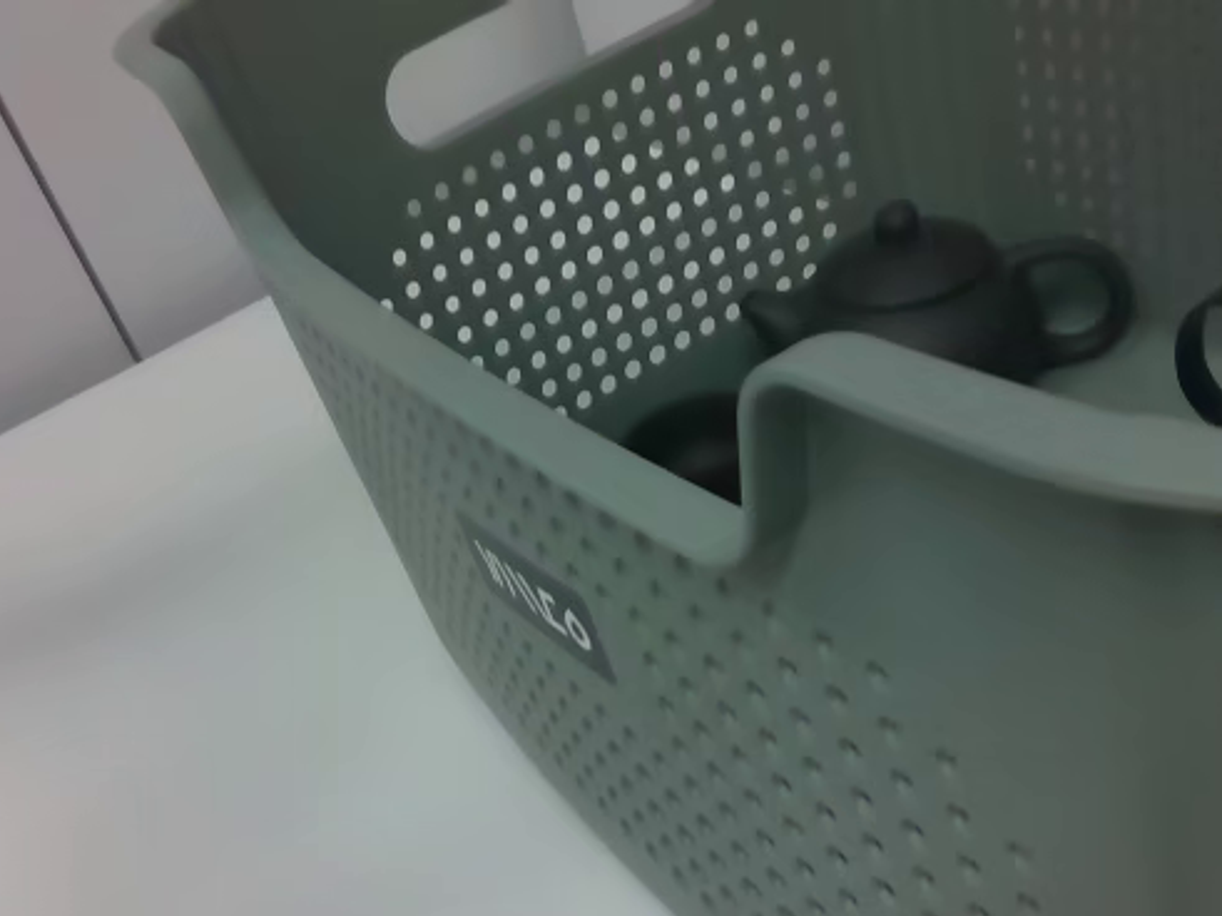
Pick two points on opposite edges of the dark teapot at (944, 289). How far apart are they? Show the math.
Real size ≈ 10.1 cm
Edges: (816, 273), (1132, 314)
Apparent size = √((1132 − 816)² + (314 − 273)²) = 319 px
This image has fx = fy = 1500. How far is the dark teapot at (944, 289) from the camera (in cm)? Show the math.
Depth = focal length × real size ÷ apparent size = 1500 × 10.1 ÷ 319 = 47.5 cm
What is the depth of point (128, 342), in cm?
74.4
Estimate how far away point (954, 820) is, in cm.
19.5
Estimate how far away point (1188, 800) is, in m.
0.154
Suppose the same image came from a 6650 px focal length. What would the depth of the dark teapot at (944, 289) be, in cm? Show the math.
Depth = focal length × real size ÷ apparent size = 6650 × 10.1 ÷ 319 = 210.5 cm
